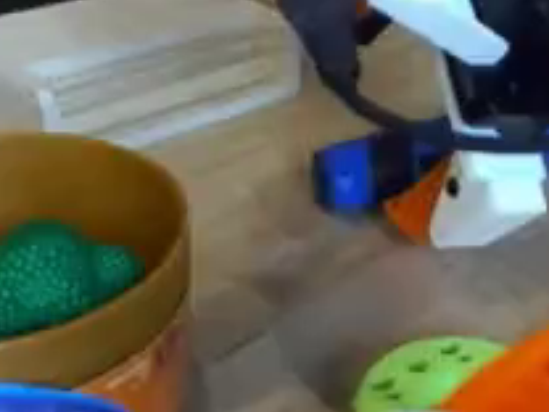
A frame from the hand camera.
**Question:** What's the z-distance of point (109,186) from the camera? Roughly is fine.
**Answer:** 42 centimetres

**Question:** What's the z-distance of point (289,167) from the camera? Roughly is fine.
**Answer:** 61 centimetres

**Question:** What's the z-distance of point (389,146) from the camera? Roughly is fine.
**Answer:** 54 centimetres

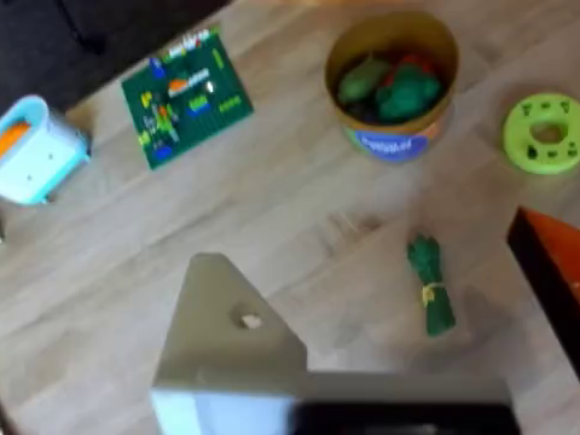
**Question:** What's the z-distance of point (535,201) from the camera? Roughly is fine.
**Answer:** 47 centimetres

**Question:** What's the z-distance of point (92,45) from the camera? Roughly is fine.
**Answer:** 199 centimetres

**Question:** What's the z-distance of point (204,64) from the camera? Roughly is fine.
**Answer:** 67 centimetres

